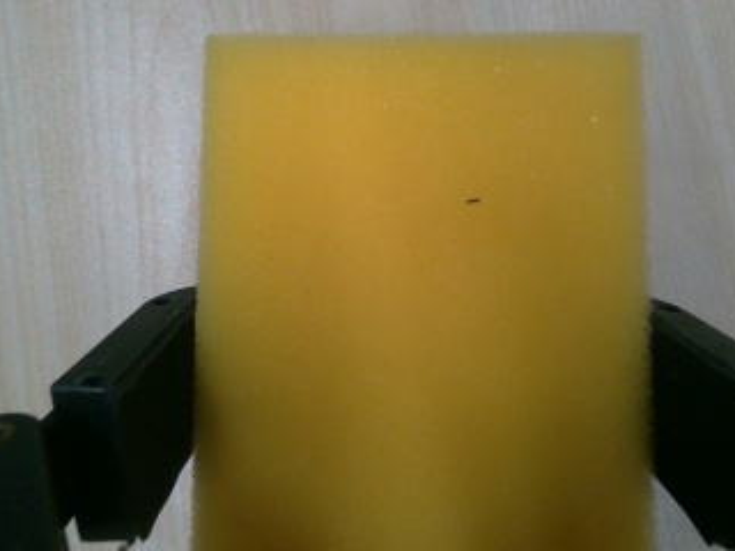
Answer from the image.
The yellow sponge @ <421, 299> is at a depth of sixty-two millimetres.
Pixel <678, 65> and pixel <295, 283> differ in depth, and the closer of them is pixel <295, 283>.
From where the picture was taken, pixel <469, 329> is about sixty-two millimetres away.
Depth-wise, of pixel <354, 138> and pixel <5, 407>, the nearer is pixel <354, 138>.
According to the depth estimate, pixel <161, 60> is one hundred fifteen millimetres from the camera.
